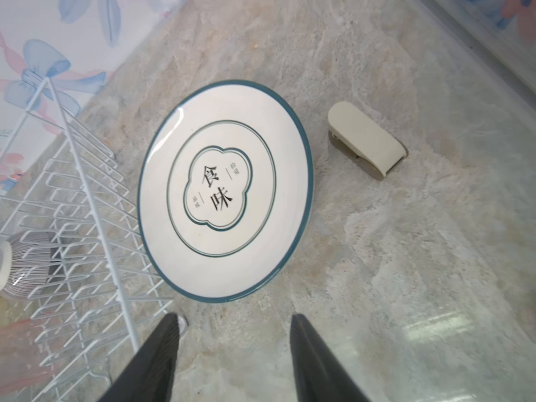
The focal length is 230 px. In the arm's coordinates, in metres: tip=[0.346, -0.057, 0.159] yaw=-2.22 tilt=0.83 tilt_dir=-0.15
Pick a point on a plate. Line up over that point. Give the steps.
Plate: pixel (227, 174)
Going straight down, the gripper lands at: (304, 284)
Offset right in the picture ≈ -0.066 m
Offset up in the picture ≈ 0.102 m
Picture right, in the arm's axes = (cos(yaw), sin(yaw)) = (cos(-2.22), sin(-2.22)) = (-0.605, -0.797)
Picture up, in the arm's axes = (-sin(yaw), cos(yaw)) = (0.797, -0.605)
Move = offset right · picture right + offset up · picture up = -0.066 · (-0.605, -0.797) + 0.102 · (0.797, -0.605) = (0.121, -0.009) m
Goal = tip + move = (0.346, -0.057) + (0.121, -0.009) = (0.467, -0.066) m
Distance to move = √(0.121² + (-0.009)²) = 0.121 m
Lined up to begin with (within 0.02 m)? 0.121 ≥ 0.02, so no
